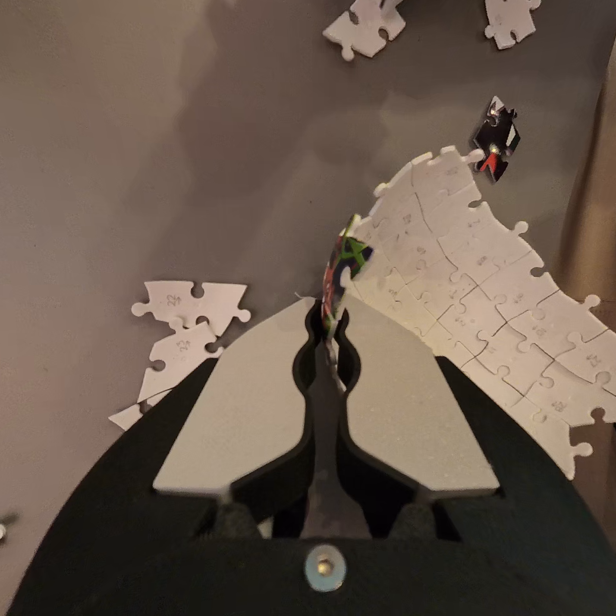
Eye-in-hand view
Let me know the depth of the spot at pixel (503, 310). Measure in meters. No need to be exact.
Approx. 0.16 m.

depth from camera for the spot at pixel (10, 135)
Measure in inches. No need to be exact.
Approx. 5 in.

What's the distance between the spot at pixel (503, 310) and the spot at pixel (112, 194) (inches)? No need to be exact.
Approx. 7 in.

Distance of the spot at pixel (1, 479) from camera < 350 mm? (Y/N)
Y.

